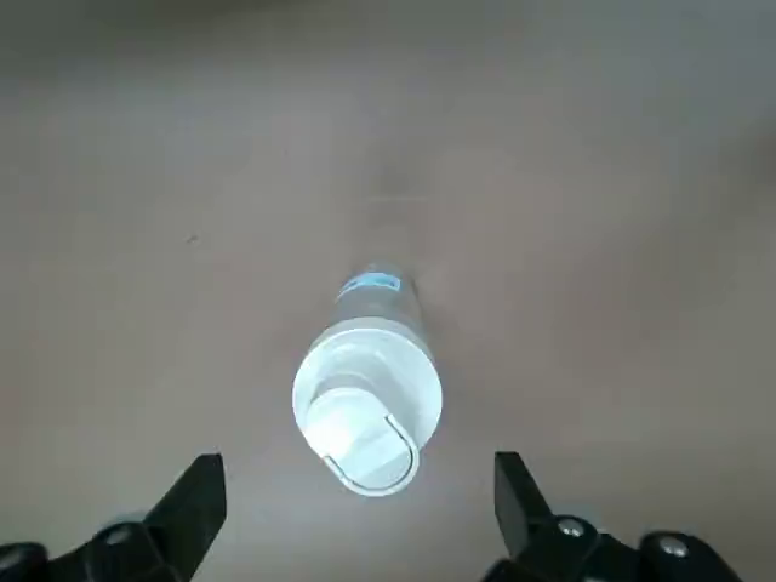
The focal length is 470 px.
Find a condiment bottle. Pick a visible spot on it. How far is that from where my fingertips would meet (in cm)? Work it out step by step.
Where the fingertips would meet: at (363, 457), depth ≈ 15.6 cm
Condiment bottle: at (367, 400), depth ≈ 15.2 cm
Forward = object depth - fingertip depth = 15.2 - 15.6 = -0.4 cm
Right of the fingertips ≈ 0.2 cm
Down from the fingertips ≈ -2.0 cm
Total distance = √(forward² + right² + down²) = √((-0.4)² + 0.2² + (-2.0)²) = 2.0 cm
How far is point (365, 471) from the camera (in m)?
0.16
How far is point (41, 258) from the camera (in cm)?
39.9
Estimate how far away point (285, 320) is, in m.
0.41
